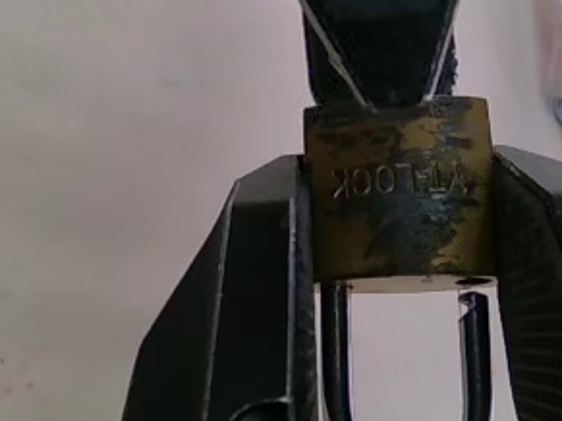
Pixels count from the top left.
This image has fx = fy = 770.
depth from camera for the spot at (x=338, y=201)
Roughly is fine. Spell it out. Nine centimetres.
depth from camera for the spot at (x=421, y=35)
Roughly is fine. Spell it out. Nine centimetres.
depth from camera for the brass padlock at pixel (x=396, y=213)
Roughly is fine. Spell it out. Nine centimetres.
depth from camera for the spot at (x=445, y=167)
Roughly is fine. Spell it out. Nine centimetres.
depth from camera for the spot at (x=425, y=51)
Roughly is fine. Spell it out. Nine centimetres.
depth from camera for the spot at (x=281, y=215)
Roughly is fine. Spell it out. Eight centimetres.
